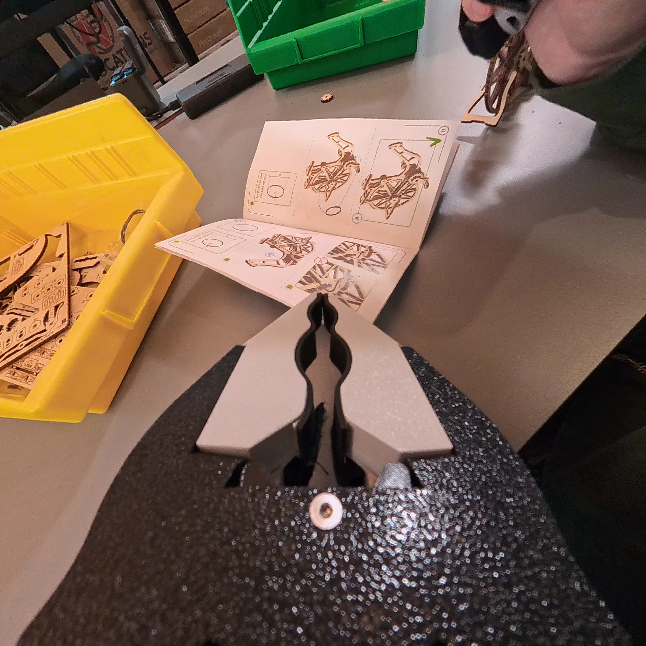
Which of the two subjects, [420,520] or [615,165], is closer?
[420,520]

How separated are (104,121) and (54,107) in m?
0.387

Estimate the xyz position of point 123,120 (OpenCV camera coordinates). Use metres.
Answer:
(-0.146, -0.148, 0.198)

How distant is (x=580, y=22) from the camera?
0.126 metres

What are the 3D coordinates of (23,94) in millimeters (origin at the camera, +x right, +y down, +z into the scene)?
(-1732, -1321, 1569)

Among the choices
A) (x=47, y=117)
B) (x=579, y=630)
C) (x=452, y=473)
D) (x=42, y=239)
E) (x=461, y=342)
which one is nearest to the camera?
(x=579, y=630)

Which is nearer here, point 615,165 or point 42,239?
point 615,165

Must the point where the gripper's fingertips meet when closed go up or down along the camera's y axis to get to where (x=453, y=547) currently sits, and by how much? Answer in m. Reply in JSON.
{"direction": "down", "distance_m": 0.053}

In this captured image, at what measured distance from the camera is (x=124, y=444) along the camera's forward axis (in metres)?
0.175

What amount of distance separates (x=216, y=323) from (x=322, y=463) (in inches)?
4.92

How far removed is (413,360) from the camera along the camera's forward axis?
0.090 meters

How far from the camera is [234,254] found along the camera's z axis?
17.9 centimetres

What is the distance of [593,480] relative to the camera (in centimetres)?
12.8

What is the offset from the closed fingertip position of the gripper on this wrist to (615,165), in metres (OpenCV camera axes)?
(0.189, -0.087, 0.023)

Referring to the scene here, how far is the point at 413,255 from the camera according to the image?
18.0cm

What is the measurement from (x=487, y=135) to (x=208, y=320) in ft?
0.881

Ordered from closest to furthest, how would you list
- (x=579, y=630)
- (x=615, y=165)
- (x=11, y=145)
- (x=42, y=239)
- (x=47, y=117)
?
(x=579, y=630) → (x=615, y=165) → (x=47, y=117) → (x=11, y=145) → (x=42, y=239)

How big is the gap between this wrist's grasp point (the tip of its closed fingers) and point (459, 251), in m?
0.097

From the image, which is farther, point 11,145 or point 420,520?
point 11,145

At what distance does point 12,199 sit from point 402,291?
0.418 metres

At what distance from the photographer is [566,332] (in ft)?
0.452

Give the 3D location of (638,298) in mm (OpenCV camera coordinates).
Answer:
(158, -12, 136)

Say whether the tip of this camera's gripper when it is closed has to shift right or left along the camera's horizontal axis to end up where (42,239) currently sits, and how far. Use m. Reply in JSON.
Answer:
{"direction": "left", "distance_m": 0.308}

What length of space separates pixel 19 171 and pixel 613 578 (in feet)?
1.634

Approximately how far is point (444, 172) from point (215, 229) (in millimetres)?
168

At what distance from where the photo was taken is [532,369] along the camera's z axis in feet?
0.440

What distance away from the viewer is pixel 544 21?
0.143m
